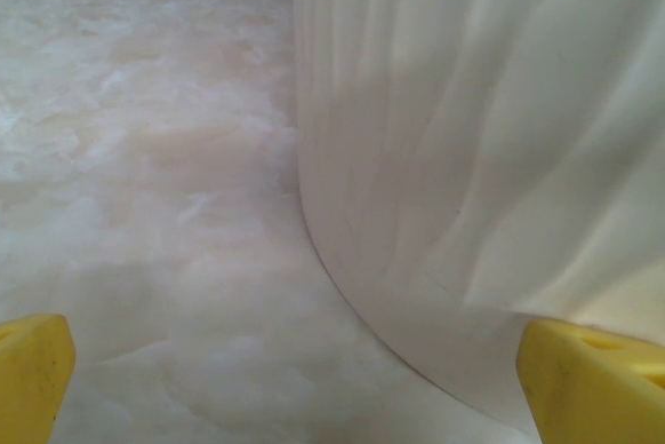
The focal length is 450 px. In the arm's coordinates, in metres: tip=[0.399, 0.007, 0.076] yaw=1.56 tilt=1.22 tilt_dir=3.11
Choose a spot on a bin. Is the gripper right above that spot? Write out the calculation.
Bin: pixel (482, 126)
Spot straight below the gripper: (283, 424)
Offset right in the picture ≈ 0.028 m
Offset up in the picture ≈ 0.016 m
Picture right, in the arm's axes = (cos(yaw), sin(yaw)) = (cos(1.56), sin(1.56)) = (0.011, 1.000)
Picture up, in the arm's axes = (-sin(yaw), cos(yaw)) = (-1.000, 0.011)
Move = offset right × picture right + offset up × picture up = 0.028 × (0.011, 1.000) + 0.016 × (-1.000, 0.011) = (-0.016, 0.028) m
Goal = tip + move = (0.399, 0.007) + (-0.016, 0.028) = (0.383, 0.035) m
Length of the move = √((-0.016)² + 0.028²) = 0.032 m
Lined up (within 0.02 m)? 0.032 ≥ 0.02, so no
